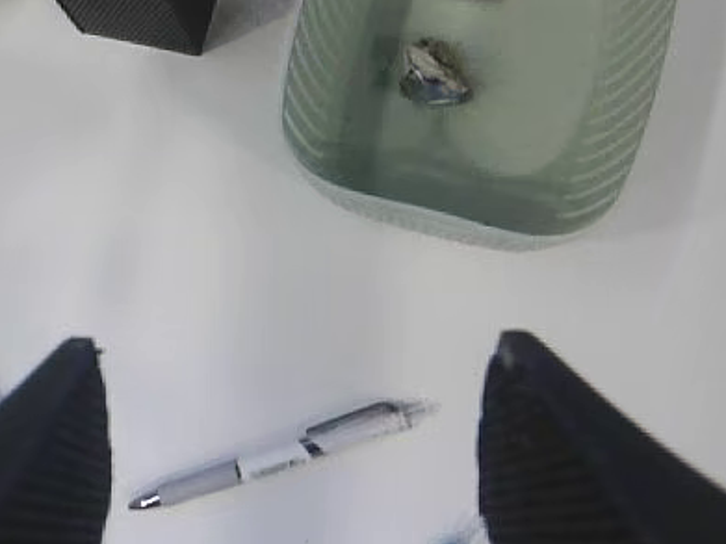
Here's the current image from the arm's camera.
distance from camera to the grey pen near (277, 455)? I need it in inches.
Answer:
I'd say 17.4 in.
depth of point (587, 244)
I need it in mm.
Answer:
About 464 mm.
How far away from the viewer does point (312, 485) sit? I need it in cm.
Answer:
Close to 44.7 cm.
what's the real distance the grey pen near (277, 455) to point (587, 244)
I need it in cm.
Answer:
About 18.4 cm, straight-line.
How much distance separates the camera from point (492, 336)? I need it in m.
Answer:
Point (492, 336) sits about 0.457 m away.
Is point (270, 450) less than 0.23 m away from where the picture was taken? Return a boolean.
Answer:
false
